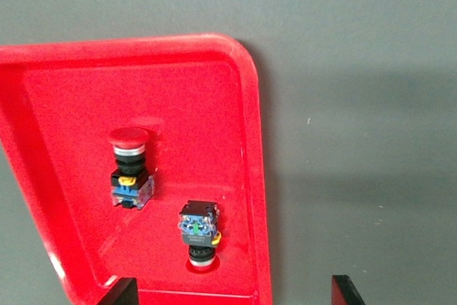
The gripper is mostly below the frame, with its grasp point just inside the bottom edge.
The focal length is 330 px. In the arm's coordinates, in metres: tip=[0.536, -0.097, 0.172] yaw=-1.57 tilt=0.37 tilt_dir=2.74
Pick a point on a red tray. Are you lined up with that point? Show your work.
Red tray: at (56, 96)
Spot straight below the gripper: (273, 161)
Offset right in the picture ≈ -0.220 m
Offset up in the picture ≈ 0.061 m
Picture right, in the arm's axes = (cos(yaw), sin(yaw)) = (cos(-1.57), sin(-1.57)) = (0.001, -1.000)
Picture up, in the arm's axes = (-sin(yaw), cos(yaw)) = (1.000, 0.001)
Move = offset right × picture right + offset up × picture up = -0.220 × (0.001, -1.000) + 0.061 × (1.000, 0.001) = (0.061, 0.220) m
Target = tip + move = (0.536, -0.097) + (0.061, 0.220) = (0.597, 0.123) m
Distance to move = √(0.061² + 0.220²) = 0.228 m
Lined up (within 0.02 m)? 0.228 ≥ 0.02, so no
